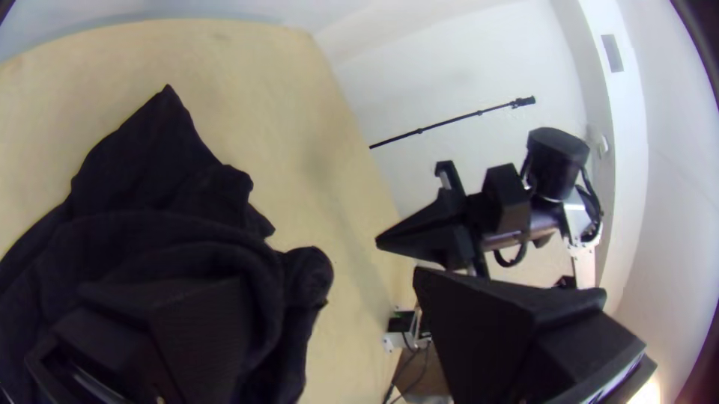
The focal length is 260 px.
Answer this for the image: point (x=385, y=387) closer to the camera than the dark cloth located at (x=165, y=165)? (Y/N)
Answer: N.
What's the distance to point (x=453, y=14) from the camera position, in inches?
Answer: 45.2 in.
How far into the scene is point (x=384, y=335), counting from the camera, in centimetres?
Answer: 48.6 cm.
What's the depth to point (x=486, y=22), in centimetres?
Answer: 111.6 cm.
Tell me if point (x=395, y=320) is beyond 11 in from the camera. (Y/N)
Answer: Y.
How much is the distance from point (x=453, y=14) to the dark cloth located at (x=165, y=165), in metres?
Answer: 1.717 m.
